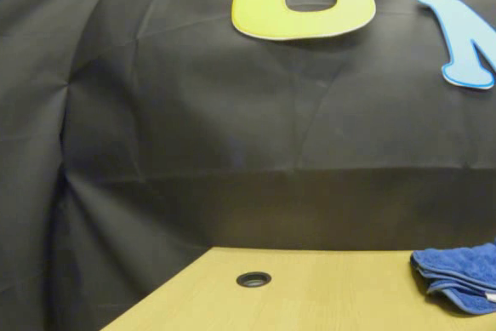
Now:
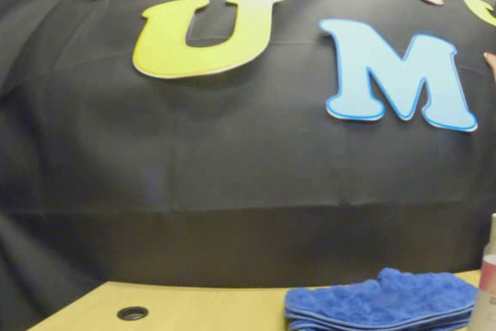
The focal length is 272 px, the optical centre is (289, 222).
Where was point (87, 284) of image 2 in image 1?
[192, 252]
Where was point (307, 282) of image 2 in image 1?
[429, 245]
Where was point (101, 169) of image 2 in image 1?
[212, 131]
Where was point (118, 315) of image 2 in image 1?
[238, 281]
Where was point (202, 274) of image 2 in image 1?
[325, 237]
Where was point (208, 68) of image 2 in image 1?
[321, 31]
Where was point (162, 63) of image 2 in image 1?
[266, 26]
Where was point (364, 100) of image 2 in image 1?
[475, 69]
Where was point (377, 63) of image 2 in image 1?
[478, 35]
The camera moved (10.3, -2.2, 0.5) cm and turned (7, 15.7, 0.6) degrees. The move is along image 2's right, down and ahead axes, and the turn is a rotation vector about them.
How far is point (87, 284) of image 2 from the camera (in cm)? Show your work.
Same point in image 1: (192, 252)
Lens distortion: too large to triangulate
Depth by eye ≈ 51.1 cm
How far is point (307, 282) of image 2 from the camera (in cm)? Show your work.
Same point in image 1: (429, 245)
Lens distortion: too large to triangulate
Depth by eye ≈ 55.5 cm
